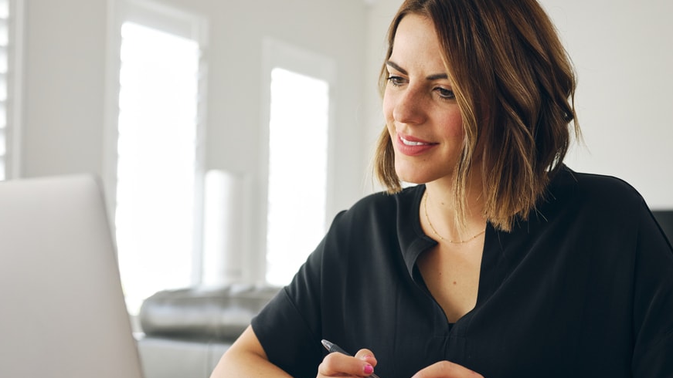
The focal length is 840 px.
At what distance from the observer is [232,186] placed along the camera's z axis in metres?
4.90

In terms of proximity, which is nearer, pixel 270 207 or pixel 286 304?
pixel 286 304

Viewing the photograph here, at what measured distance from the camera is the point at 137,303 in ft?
15.0

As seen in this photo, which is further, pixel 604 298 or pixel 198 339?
pixel 198 339

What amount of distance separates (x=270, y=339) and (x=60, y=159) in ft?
10.7

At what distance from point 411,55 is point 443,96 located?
0.25 feet

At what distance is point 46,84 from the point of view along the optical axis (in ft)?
13.7

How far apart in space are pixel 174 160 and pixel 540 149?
3.89 m

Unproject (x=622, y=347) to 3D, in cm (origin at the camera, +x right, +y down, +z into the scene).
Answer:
(36, 20, 107)

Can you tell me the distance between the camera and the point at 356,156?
6594 mm

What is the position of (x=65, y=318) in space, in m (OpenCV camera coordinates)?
(-0.21, 0.10, 0.66)

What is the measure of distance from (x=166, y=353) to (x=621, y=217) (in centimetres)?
152

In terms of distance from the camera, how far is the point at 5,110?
12.9 feet

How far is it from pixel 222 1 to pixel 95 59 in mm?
1158

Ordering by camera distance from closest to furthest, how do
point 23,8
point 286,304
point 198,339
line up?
point 286,304
point 198,339
point 23,8

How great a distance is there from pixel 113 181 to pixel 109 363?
13.1 ft

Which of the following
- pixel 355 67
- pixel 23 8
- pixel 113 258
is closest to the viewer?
pixel 113 258

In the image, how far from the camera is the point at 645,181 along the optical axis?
5673mm

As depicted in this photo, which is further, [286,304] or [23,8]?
[23,8]

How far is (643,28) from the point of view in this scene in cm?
574

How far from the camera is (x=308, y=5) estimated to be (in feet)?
20.0

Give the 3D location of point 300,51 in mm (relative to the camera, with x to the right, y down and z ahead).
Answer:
(-258, -982, 6013)

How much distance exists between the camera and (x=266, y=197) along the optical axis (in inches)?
224
